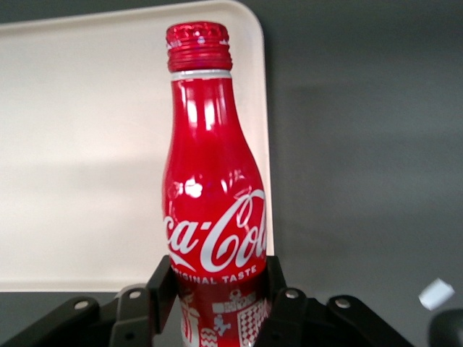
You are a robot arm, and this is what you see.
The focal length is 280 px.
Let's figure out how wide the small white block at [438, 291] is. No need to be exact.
Roughly 3 cm.
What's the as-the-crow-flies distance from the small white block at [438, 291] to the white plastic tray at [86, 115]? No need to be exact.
Roughly 39 cm.
